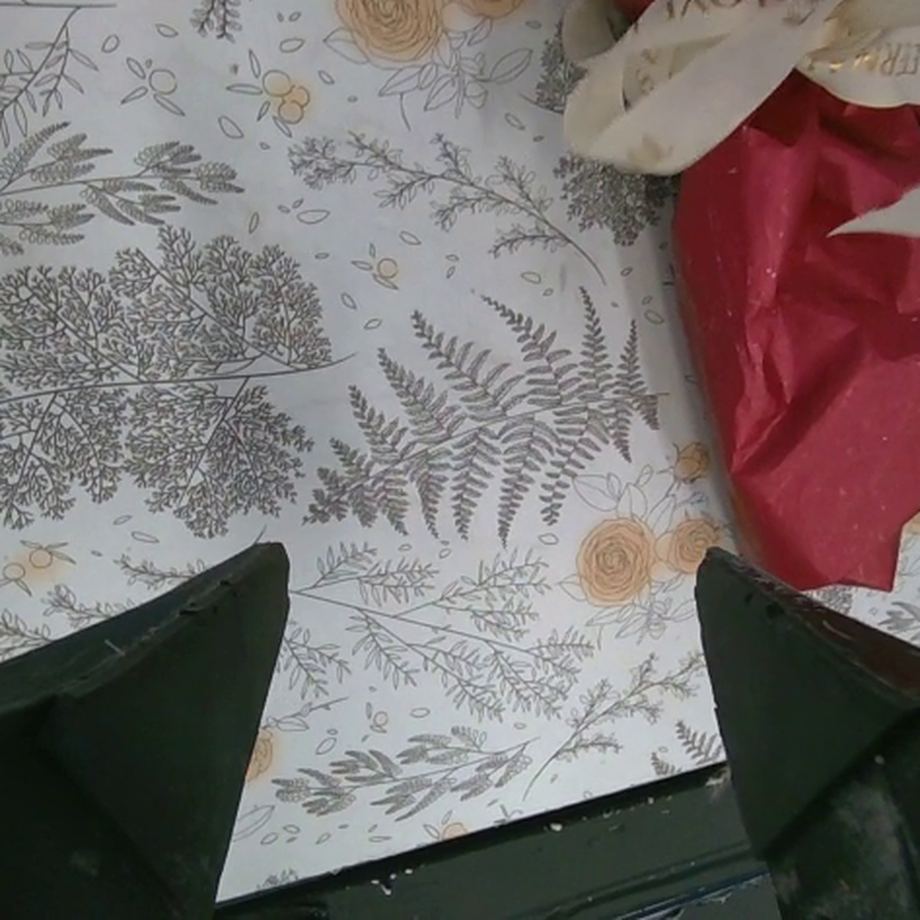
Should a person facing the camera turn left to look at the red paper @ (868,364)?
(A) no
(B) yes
(B)
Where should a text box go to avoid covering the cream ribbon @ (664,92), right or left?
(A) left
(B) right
(A)
